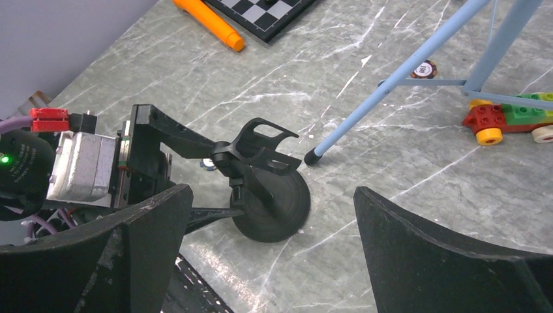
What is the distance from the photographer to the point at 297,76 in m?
0.485

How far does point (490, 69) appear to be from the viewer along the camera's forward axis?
31.7 cm

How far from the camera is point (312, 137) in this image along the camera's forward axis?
43.4cm

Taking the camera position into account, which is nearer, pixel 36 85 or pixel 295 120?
pixel 295 120

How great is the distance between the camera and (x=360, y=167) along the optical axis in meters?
0.400

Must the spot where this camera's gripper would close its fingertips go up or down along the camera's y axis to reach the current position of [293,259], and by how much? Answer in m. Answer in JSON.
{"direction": "down", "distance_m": 0.118}

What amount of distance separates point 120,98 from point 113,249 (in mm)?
563

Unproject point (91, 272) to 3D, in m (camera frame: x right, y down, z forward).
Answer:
(-0.049, 0.030, 0.073)

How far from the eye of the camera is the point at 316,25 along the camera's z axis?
521 millimetres

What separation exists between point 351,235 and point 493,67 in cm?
25.6

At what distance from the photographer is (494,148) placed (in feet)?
1.216

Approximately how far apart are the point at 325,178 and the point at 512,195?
232 mm

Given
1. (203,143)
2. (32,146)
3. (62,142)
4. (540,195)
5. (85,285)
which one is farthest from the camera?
(540,195)

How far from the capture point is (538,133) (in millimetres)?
349

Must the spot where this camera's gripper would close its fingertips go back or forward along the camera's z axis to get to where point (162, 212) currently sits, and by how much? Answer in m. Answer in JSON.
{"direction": "back", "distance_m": 0.035}

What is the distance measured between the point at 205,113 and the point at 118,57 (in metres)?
0.283

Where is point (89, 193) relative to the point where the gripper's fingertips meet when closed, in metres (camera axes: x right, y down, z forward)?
(-0.123, 0.007, 0.038)

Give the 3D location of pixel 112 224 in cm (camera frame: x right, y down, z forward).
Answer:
(-5.3, 2.2, 8.9)

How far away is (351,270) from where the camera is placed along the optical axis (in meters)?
0.350

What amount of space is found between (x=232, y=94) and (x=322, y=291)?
34.3cm

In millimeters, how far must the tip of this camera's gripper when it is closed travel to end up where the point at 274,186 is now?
251

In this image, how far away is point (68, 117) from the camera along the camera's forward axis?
0.189 m

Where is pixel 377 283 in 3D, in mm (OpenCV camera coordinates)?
(38, 52, 113)

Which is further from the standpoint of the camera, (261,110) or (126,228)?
(261,110)

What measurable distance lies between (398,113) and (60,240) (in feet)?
1.396

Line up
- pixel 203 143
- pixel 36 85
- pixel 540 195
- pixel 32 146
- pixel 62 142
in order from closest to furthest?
pixel 62 142 < pixel 32 146 < pixel 203 143 < pixel 540 195 < pixel 36 85
